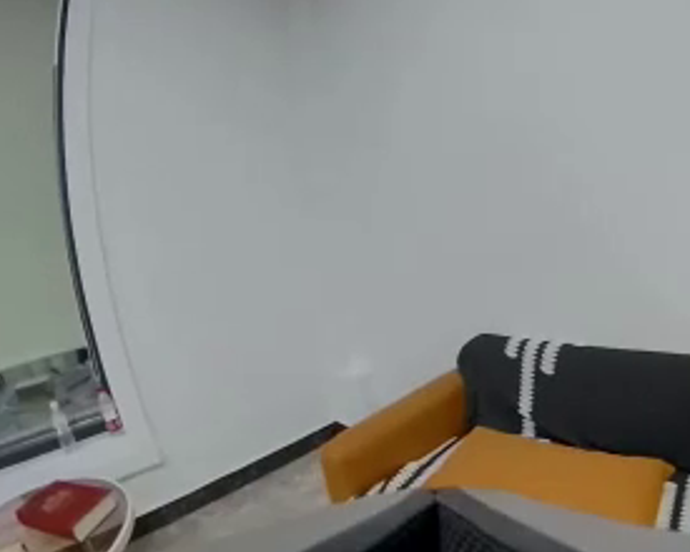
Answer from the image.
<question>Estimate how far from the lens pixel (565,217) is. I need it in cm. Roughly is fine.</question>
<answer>Maybe 95 centimetres.</answer>
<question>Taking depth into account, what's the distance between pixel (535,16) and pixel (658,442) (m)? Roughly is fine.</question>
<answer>Somewhere around 1.26 metres.</answer>
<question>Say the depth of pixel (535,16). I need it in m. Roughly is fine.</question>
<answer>The camera is 0.92 metres from pixel (535,16).</answer>
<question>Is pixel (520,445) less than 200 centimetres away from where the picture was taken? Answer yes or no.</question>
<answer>Yes.</answer>
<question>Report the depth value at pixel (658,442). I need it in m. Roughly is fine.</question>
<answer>Depth: 0.70 metres.</answer>
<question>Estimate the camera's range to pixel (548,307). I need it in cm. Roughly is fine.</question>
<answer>Looks like 101 centimetres.</answer>
